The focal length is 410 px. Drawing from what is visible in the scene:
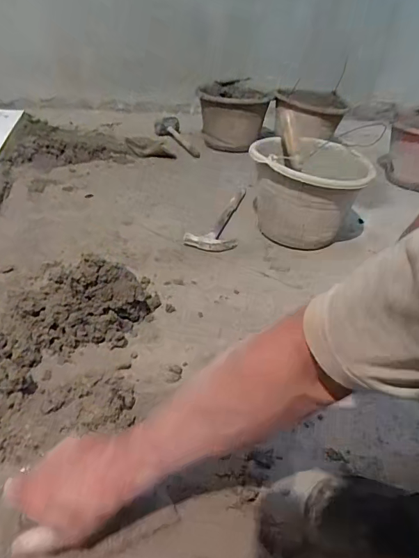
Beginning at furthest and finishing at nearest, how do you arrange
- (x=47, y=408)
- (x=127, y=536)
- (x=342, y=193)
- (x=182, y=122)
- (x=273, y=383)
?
(x=182, y=122) > (x=342, y=193) > (x=47, y=408) > (x=127, y=536) > (x=273, y=383)

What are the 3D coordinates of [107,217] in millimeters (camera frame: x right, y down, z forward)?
(-269, -163, 1086)

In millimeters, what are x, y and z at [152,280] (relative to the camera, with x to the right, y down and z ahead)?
(-116, 2, 833)

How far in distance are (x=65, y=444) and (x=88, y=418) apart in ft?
0.354

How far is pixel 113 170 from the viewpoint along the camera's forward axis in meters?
1.320

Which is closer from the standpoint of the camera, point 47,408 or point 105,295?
point 47,408

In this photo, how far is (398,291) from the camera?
0.249 meters

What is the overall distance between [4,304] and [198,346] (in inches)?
14.62

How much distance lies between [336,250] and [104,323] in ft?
2.036

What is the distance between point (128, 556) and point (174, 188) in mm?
969

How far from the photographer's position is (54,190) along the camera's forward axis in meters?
1.189

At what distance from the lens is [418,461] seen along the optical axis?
0.566 metres

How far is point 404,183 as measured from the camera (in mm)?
1378

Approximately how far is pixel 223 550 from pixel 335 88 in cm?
175.0

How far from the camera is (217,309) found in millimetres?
800

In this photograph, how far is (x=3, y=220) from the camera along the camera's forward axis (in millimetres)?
1010

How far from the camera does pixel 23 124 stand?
148.7 cm

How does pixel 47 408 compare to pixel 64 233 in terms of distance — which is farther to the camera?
pixel 64 233

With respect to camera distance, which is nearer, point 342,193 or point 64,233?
point 342,193

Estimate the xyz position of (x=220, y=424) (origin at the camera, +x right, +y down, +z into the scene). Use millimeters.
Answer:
(9, 116, 330)

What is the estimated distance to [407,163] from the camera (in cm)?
129.4

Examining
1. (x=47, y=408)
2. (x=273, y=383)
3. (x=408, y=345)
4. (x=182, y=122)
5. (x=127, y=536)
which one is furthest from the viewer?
(x=182, y=122)

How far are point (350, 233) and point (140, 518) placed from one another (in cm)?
91.0
